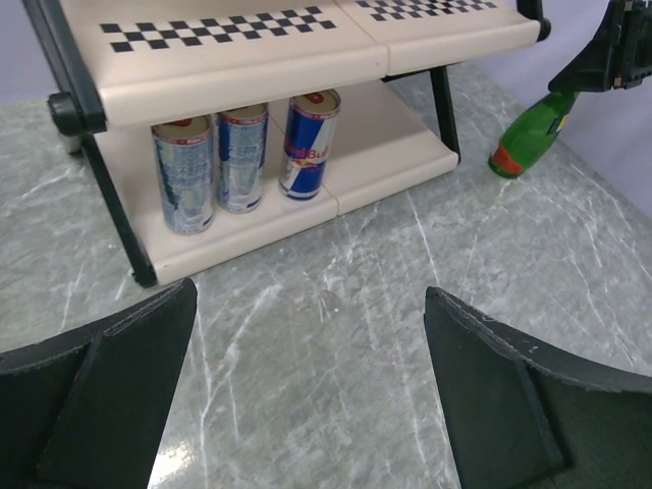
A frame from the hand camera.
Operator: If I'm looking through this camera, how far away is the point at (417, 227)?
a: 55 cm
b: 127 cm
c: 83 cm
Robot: a
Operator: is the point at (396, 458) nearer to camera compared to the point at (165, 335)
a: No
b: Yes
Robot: a
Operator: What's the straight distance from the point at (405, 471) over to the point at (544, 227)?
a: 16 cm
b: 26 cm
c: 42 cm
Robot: c
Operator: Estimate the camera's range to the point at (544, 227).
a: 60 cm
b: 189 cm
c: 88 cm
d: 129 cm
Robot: a
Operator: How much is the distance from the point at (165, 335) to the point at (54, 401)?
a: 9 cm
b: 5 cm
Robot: b
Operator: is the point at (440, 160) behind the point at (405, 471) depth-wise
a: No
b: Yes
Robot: b
